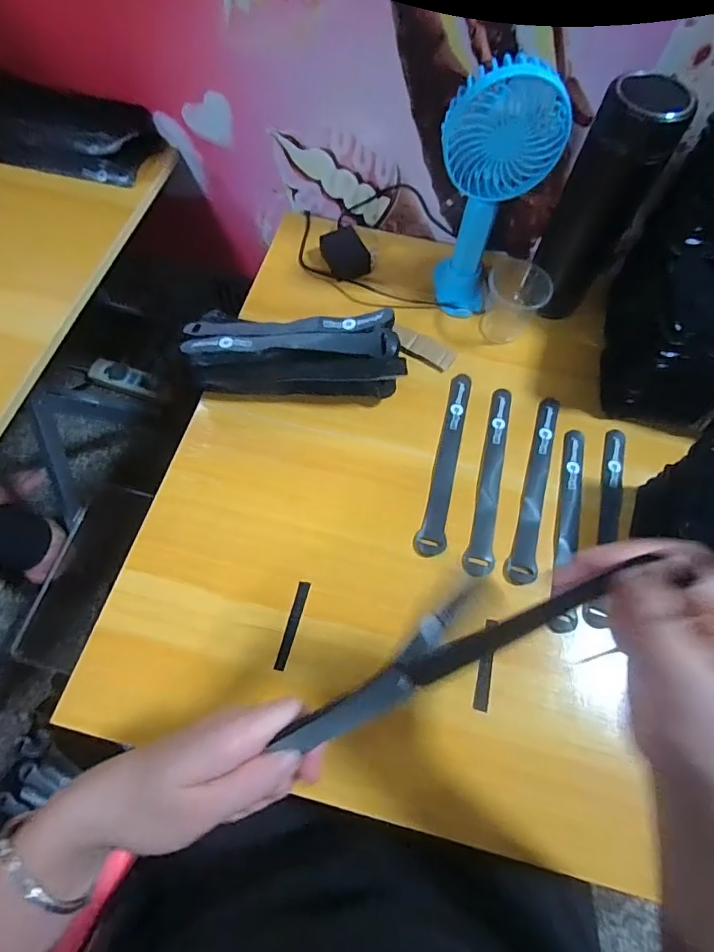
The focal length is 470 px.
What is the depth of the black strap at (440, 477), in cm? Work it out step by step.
Edge pixels: (469, 378), (426, 557)
Actual size ≈ 17.9 cm
Size in the image = sqrt((469 - 426)^2 + (557 - 378)^2) = 184 px
Distance from the camera = focal length * actual size / size in the image = 470 * 17.9 / 184 = 45.7 cm
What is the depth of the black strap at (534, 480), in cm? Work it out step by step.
Edge pixels: (542, 400), (518, 585)
Actual size ≈ 17.9 cm
Size in the image = sqrt((542 - 518)^2 + (585 - 400)^2) = 187 px
Distance from the camera = focal length * actual size / size in the image = 470 * 17.9 / 187 = 45.0 cm
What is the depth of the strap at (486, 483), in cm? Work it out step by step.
Edge pixels: (497, 389), (478, 576)
Actual size ≈ 17.9 cm
Size in the image = sqrt((497 - 478)^2 + (576 - 389)^2) = 188 px
Distance from the camera = focal length * actual size / size in the image = 470 * 17.9 / 188 = 44.8 cm
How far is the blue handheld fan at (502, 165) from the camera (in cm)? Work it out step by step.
Edge pixels: (553, 70), (435, 300)
Actual size ≈ 25.3 cm
Size in the image = sqrt((553 - 435)^2 + (300 - 70)^2) = 259 px
Distance from the camera = focal length * actual size / size in the image = 470 * 25.3 / 259 = 45.9 cm
